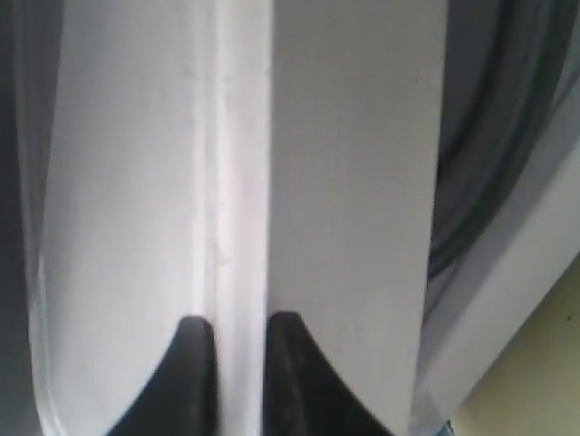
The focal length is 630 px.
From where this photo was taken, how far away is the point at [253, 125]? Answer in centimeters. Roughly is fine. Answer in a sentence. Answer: The distance between the lens and the point at [253, 125] is 11 centimeters.
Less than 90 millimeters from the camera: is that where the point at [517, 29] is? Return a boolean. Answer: False
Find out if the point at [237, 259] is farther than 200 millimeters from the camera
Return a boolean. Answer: False
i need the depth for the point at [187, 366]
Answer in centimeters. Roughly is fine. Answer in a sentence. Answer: Measured from the camera, the point at [187, 366] is 10 centimeters away.
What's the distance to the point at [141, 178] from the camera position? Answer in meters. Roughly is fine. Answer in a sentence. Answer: The camera is separated from the point at [141, 178] by 0.15 meters.
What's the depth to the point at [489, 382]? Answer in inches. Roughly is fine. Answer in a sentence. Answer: Along the camera's viewing axis, the point at [489, 382] is 12 inches out.
